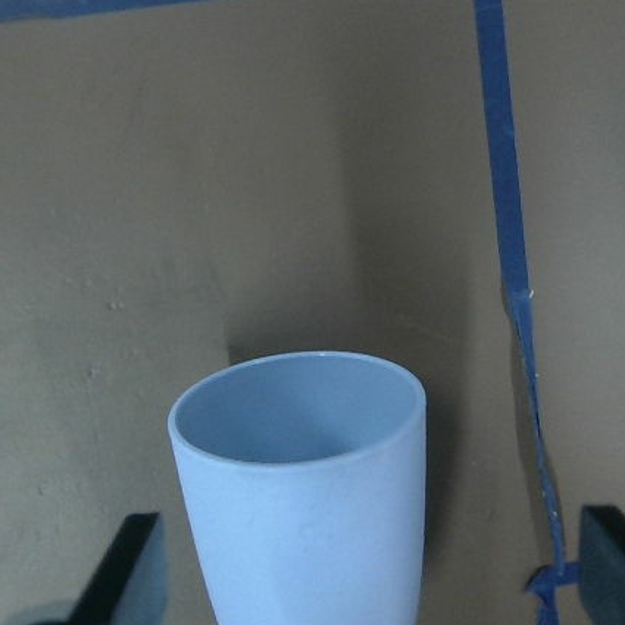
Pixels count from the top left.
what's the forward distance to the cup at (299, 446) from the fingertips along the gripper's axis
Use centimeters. 8.7 centimeters.
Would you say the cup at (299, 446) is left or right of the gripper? Left.
